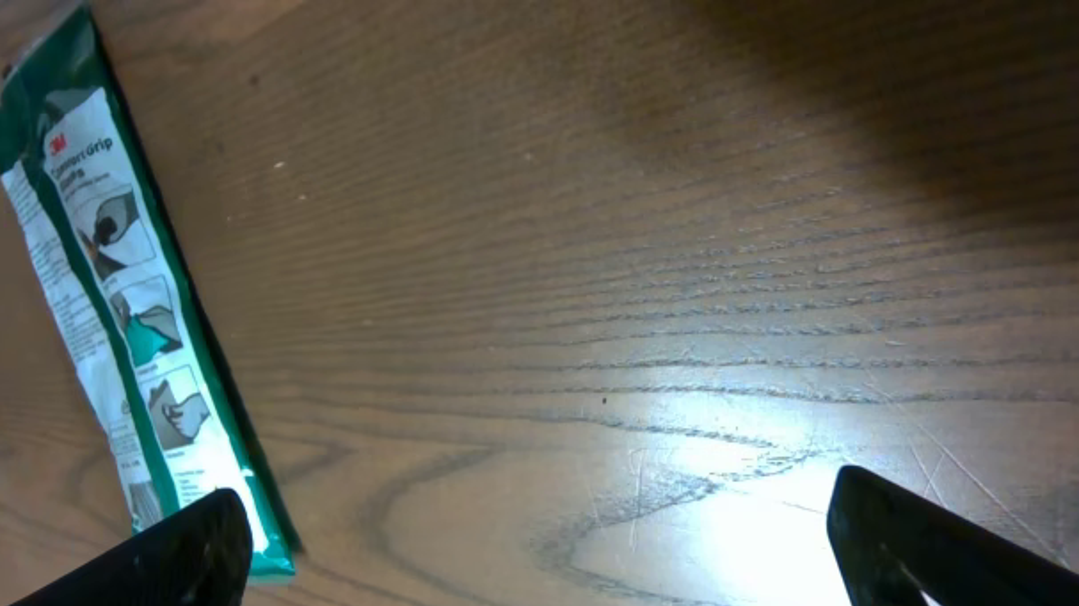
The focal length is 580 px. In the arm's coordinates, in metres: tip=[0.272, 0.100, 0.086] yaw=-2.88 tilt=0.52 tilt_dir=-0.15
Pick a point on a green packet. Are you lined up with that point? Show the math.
Green packet: pixel (57, 132)
Going straight down, the gripper lands at: (674, 366)
Gap right in the picture ≈ -0.321 m
Gap up in the picture ≈ 0.082 m
Picture right, in the arm's axes = (cos(yaw), sin(yaw)) = (cos(-2.88), sin(-2.88)) = (-0.966, -0.259)
Picture up, in the arm's axes = (-sin(yaw), cos(yaw)) = (0.259, -0.966)
Move = gap right × picture right + gap up × picture up = -0.321 × (-0.966, -0.259) + 0.082 × (0.259, -0.966) = (0.331, 0.004) m
New position = tip + move = (0.272, 0.100) + (0.331, 0.004) = (0.603, 0.104) m
Distance to move = √(0.331² + 0.004²) = 0.331 m
Lined up (within 0.02 m)? 0.331 ≥ 0.02, so no
